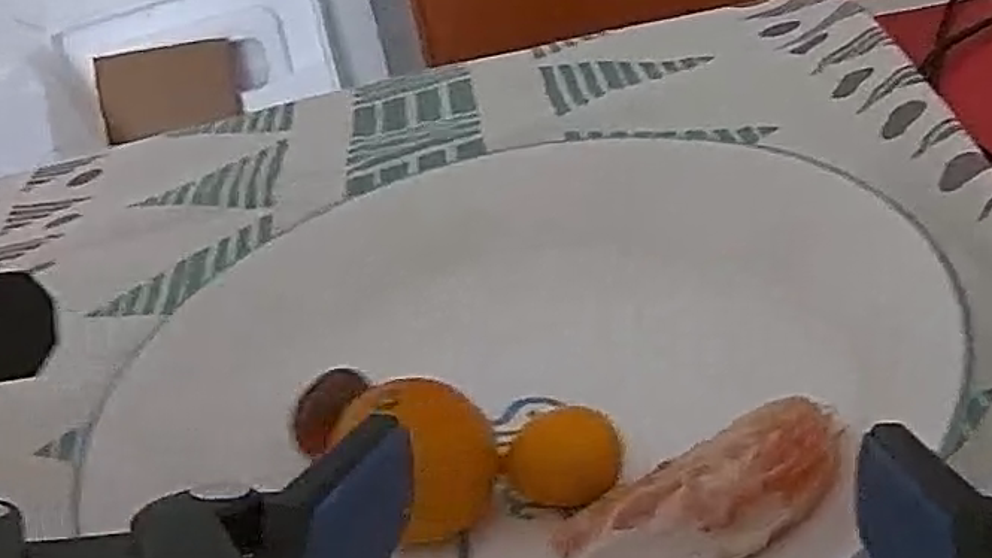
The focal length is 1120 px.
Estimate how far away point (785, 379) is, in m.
0.26
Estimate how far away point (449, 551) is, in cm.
23.9
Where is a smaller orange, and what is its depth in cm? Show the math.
Pixel: (564, 455)
Edges: (507, 486), (618, 431)
Apparent size = sqrt((618 - 507)^2 + (486 - 431)^2) = 124 px
True size: about 2.7 cm
Depth = focal length * true size / apparent size = 1120 * 2.7 / 124 = 24.4 cm
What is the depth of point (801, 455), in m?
0.22
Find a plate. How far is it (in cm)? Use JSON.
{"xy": [718, 217], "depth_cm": 30.5}
